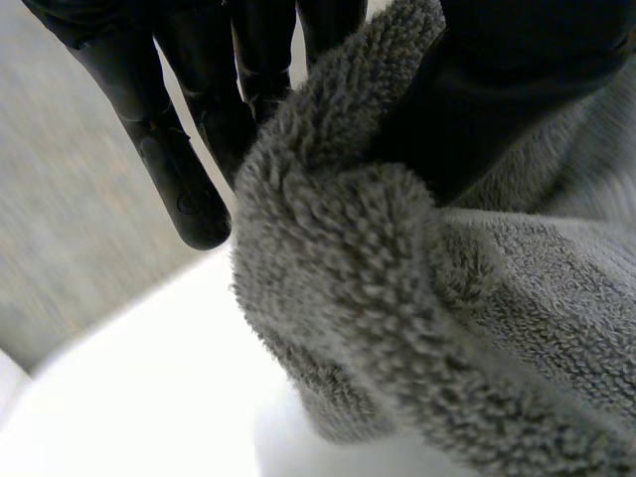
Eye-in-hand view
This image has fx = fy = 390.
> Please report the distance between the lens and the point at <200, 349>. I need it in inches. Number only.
16.5
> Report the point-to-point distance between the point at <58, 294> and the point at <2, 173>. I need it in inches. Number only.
7.5
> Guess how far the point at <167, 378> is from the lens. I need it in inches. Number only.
15.7
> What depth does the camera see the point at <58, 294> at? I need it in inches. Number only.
23.5
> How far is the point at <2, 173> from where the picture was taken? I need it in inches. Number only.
21.2
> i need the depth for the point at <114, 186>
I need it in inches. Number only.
23.4
